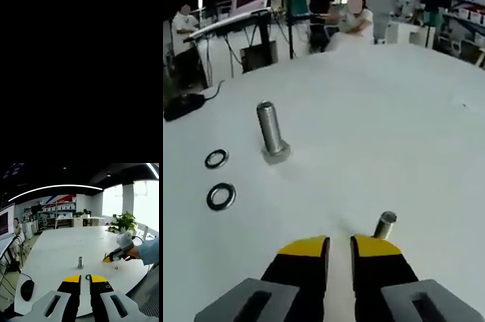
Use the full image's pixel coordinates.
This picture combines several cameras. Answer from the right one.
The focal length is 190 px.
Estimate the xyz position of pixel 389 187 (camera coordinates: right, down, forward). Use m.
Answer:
(0.065, 0.027, 0.182)

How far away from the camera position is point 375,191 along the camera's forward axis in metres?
0.180

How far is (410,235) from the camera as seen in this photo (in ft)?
0.472

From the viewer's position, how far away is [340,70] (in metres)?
0.435

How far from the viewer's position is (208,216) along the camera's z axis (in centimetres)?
16.4

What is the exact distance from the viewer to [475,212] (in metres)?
0.147

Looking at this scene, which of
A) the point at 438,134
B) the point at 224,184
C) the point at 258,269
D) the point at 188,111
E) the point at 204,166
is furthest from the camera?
the point at 188,111

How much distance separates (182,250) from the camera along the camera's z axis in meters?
0.134

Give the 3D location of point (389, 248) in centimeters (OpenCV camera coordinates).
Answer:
(3.3, 4.7, 9.0)

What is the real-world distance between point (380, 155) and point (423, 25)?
12.912ft

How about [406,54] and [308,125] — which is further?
[406,54]

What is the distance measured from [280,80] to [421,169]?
35.6cm

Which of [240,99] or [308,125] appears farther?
[240,99]

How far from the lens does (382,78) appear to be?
39.3cm

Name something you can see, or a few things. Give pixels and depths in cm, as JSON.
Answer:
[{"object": "white worktop", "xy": [466, 143], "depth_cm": 22.3}]

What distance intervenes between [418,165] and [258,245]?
0.184 m

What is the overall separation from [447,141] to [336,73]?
301 mm

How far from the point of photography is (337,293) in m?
0.116
